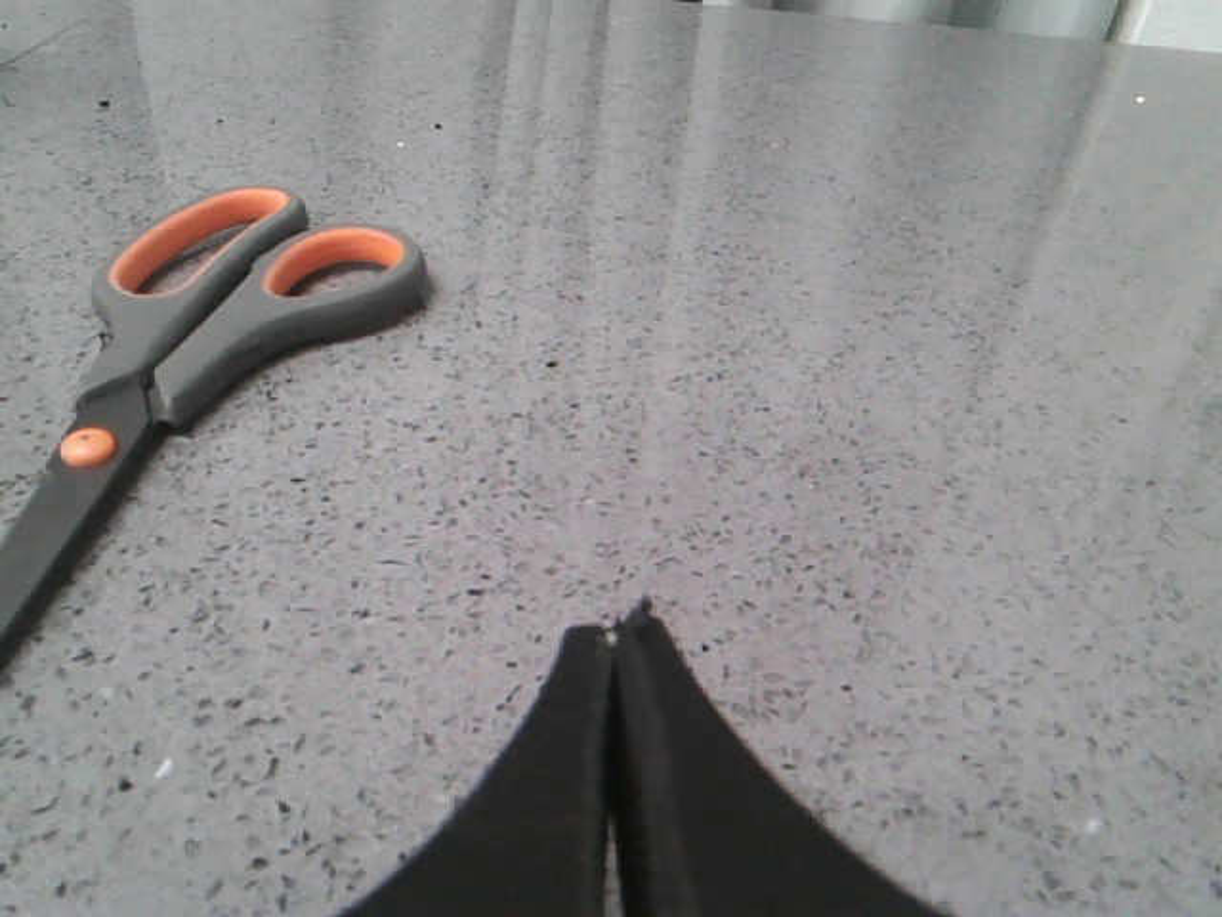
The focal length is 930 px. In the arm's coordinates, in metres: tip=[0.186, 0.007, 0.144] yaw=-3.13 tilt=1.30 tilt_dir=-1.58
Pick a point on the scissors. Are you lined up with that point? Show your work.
Scissors: at (180, 344)
Spot straight below the gripper: (611, 859)
Gap right in the image ≈ -0.100 m
Gap up in the image ≈ 0.118 m
Image right, in the arm's axes = (cos(yaw), sin(yaw)) = (cos(-3.13), sin(-3.13)) = (-1.000, -0.012)
Image up, in the arm's axes = (-sin(yaw), cos(yaw)) = (0.012, -1.000)
Move = gap right × image right + gap up × image up = -0.100 × (-1.000, -0.012) + 0.118 × (0.012, -1.000) = (0.101, -0.117) m
Goal = tip + move = (0.186, 0.007) + (0.101, -0.117) = (0.287, -0.110) m
Distance to move = √(0.101² + (-0.117)²) = 0.155 m
Lined up (within 0.02 m)? 0.155 ≥ 0.02, so no
